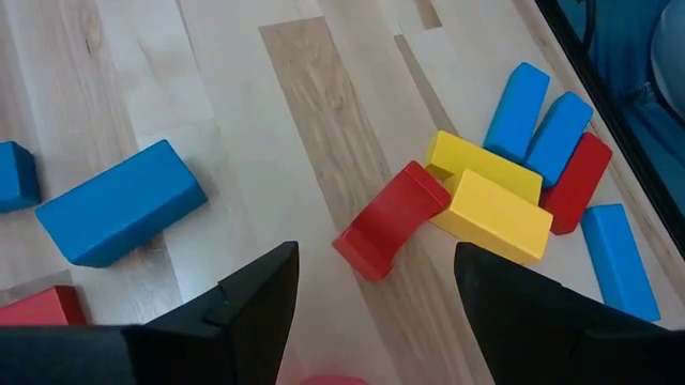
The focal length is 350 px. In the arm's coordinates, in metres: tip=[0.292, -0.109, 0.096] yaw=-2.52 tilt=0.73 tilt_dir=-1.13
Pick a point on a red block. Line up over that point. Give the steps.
Red block: at (387, 218)
Where the gripper would land: (338, 287)
Offset right in the image ≈ 0.026 m
Offset up in the image ≈ 0.037 m
Image right, in the arm's axes = (cos(yaw), sin(yaw)) = (cos(-2.52), sin(-2.52)) = (-0.813, -0.582)
Image up, in the arm's axes = (-sin(yaw), cos(yaw)) = (0.582, -0.813)
Move = offset right × image right + offset up × image up = 0.026 × (-0.813, -0.582) + 0.037 × (0.582, -0.813) = (0.000, -0.045) m
Goal = tip + move = (0.292, -0.109) + (0.000, -0.045) = (0.292, -0.154) m
Length of the move = √(0.000² + (-0.045)²) = 0.045 m
Lined up before the move (within 0.02 m)? 0.045 ≥ 0.02, so no
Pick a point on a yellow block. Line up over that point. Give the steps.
Yellow block: at (491, 203)
Where the gripper would land: (338, 287)
Offset right in the image ≈ 0.081 m
Offset up in the image ≈ 0.043 m
Image right, in the arm's axes = (cos(yaw), sin(yaw)) = (cos(-2.52), sin(-2.52)) = (-0.813, -0.582)
Image up, in the arm's axes = (-sin(yaw), cos(yaw)) = (0.582, -0.813)
Move = offset right × image right + offset up × image up = 0.081 × (-0.813, -0.582) + 0.043 × (0.582, -0.813) = (-0.041, -0.082) m
Goal = tip + move = (0.292, -0.109) + (-0.041, -0.082) = (0.251, -0.191) m
Length of the move = √((-0.041)² + (-0.082)²) = 0.092 m
Lined up before the move (within 0.02 m)? 0.092 ≥ 0.02, so no
